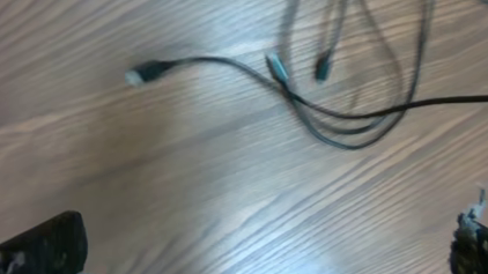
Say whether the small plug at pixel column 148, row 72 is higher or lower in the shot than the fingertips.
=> In the shot, the small plug at pixel column 148, row 72 appears higher than the fingertips.
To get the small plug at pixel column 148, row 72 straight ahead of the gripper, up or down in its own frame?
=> Move down.
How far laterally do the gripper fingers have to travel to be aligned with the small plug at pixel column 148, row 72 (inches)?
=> Roughly 4.8 in left.
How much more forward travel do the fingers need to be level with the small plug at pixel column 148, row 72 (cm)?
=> Approx. 27.0 cm.
